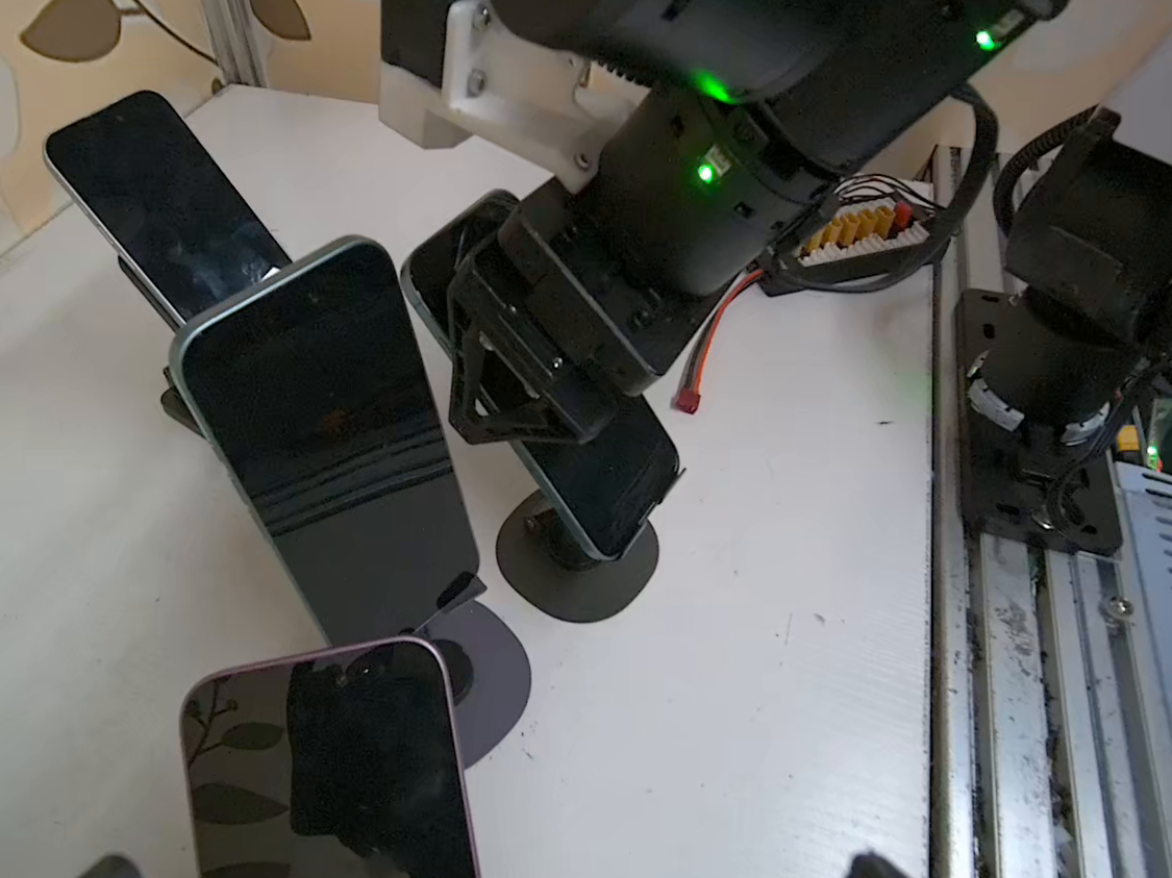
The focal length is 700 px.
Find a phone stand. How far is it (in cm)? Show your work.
Position in the image: (576, 587)
Endpoints: (496, 542), (647, 582)
Size in the image = sqrt((647 - 496)**2 + (582 - 542)**2) = 156 px
Real size ~ 8.0 cm
Distance from the camera = focal length * real size / size in the image = 700 * 8.0 / 156 = 35.9 cm
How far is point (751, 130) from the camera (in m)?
0.18
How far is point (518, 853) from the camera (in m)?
0.28
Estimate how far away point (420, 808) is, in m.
0.18
